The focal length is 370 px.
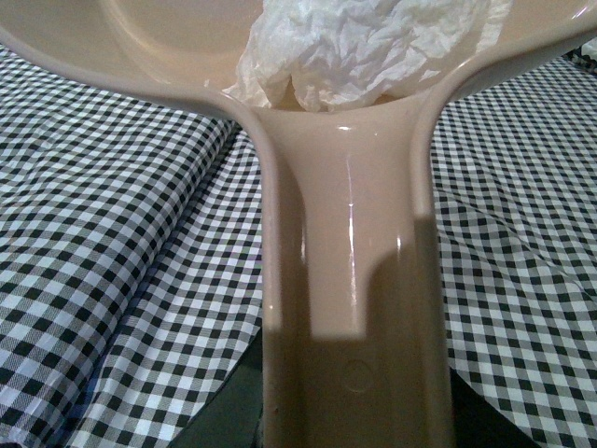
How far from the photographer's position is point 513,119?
0.682m

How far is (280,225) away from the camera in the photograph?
7.3 cm

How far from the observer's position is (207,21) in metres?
0.159

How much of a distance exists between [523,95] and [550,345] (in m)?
0.603

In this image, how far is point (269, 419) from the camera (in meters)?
0.065

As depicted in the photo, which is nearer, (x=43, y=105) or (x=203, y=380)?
(x=203, y=380)

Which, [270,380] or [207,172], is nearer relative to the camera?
[270,380]

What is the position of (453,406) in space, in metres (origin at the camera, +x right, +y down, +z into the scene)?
(0.030, 0.034, 0.071)

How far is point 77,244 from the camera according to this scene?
35.2 centimetres

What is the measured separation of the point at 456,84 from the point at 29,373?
13.60 inches

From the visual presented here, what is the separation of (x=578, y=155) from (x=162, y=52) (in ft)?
2.213

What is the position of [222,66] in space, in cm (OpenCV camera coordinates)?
(-3.1, -6.6, 15.2)

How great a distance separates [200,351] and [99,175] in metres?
0.240

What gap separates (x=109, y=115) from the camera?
0.532 meters

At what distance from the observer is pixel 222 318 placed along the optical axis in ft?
1.257

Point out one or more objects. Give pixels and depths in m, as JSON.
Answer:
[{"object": "beige dustpan", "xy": [350, 262], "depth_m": 0.082}, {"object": "trash", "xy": [359, 51], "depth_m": 0.101}]

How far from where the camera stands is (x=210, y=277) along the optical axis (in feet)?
1.388
